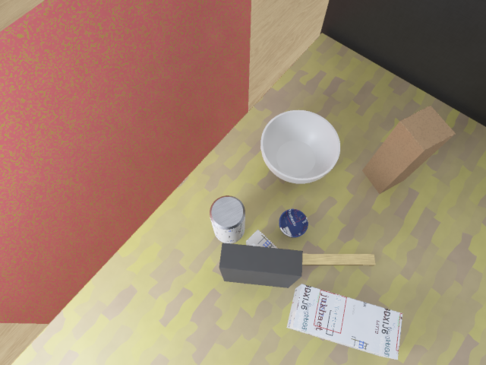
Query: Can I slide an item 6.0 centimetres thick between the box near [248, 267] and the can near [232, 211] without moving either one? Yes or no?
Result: No
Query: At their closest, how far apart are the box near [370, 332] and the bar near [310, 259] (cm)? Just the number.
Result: 4.7
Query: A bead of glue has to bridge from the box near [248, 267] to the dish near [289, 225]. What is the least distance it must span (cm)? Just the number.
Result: 6.0
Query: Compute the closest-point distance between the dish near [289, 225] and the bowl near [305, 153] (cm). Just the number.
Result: 5.5
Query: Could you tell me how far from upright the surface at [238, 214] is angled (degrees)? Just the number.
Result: 89
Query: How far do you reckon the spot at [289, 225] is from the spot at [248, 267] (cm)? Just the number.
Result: 22.6
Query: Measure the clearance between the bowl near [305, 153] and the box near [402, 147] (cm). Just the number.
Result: 6.9
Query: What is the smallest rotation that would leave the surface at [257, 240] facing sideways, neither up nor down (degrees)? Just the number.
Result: 90
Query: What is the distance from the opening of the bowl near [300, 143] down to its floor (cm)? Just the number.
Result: 6.8
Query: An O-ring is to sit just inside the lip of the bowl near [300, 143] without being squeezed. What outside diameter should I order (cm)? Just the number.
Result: 16.2
